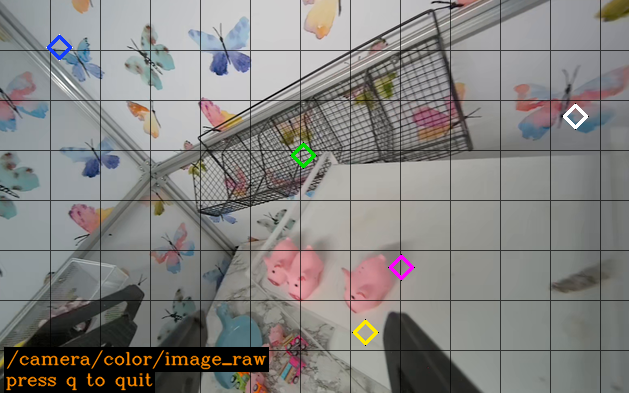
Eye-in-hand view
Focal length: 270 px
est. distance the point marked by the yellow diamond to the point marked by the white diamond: 51.4 centimeters
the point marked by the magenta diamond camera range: 25.8 centimeters
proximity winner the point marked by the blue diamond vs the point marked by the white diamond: the point marked by the white diamond
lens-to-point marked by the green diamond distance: 65.4 centimeters
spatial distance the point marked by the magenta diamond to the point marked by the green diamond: 43.7 centimeters
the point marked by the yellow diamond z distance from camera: 23.7 centimeters
